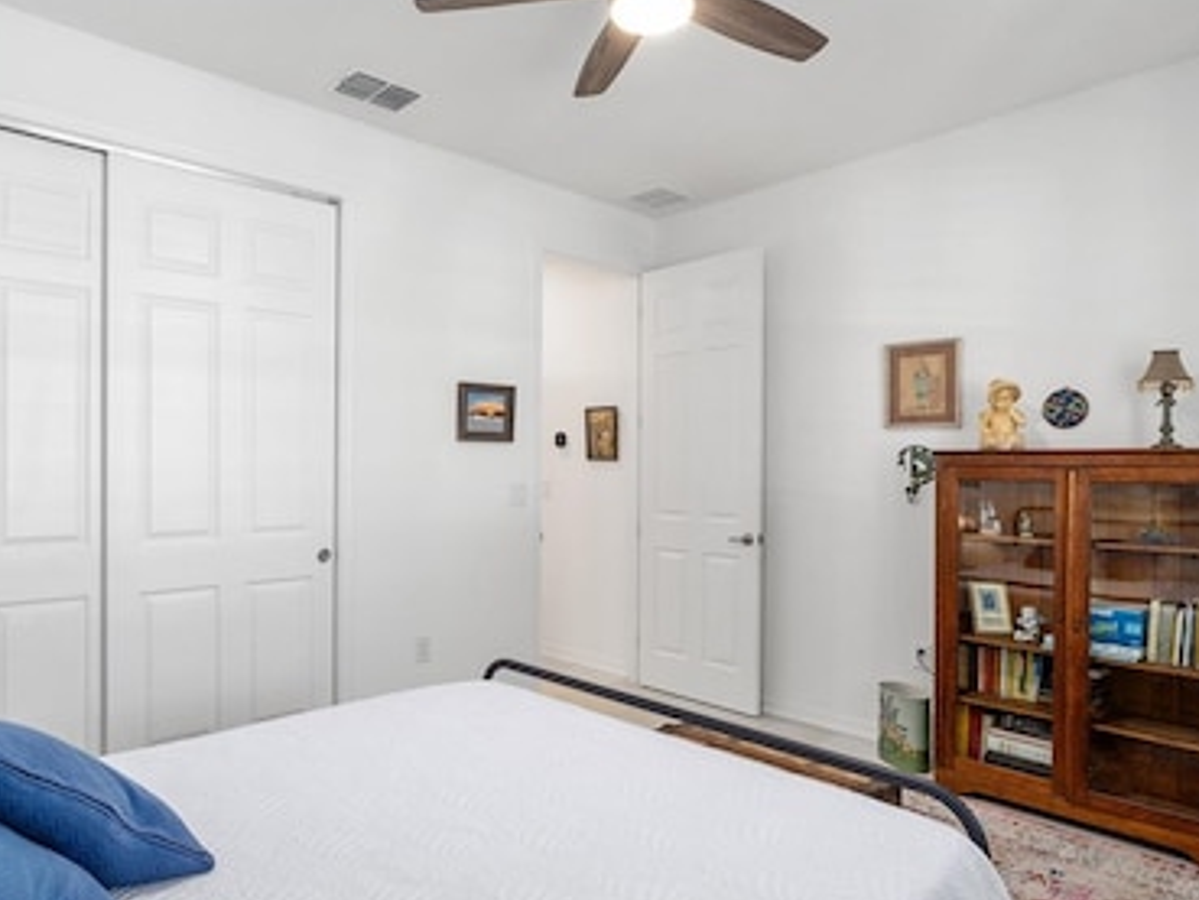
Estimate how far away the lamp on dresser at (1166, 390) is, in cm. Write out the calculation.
Edges: (1149, 356), (1177, 444)
Physical size: about 30.9 cm
Apparent size = sqrt((1177 - 1149)^2 + (444 - 356)^2) = 92 px
Focal length: about 860 px
Distance = focal length * physical size / apparent size = 860 * 30.9 / 92 = 288.8 cm
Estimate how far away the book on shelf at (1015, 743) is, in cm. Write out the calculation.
Edges: (977, 744), (1053, 744)
Physical size: about 28.0 cm
Apparent size = 1053 - 977 = 76 px
Distance = focal length * physical size / apparent size = 860 * 28.0 / 76 = 316.8 cm
